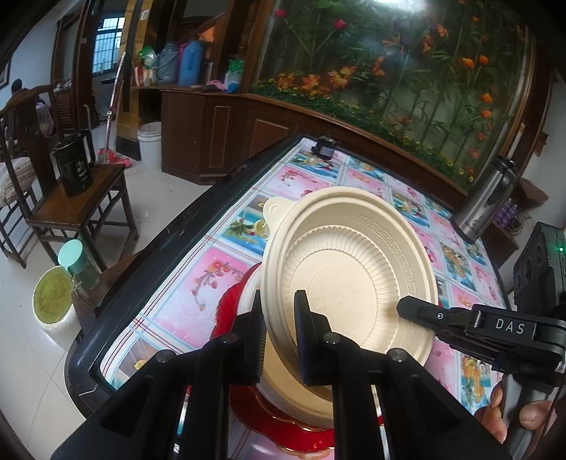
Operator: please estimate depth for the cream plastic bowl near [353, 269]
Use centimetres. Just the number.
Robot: 17
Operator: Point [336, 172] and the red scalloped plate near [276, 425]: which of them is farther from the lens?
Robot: point [336, 172]
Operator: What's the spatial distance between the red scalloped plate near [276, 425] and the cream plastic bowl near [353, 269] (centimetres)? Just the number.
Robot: 14
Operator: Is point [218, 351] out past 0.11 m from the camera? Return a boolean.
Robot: false
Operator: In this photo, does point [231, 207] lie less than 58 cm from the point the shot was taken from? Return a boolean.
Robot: true
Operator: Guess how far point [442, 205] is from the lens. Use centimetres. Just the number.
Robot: 60
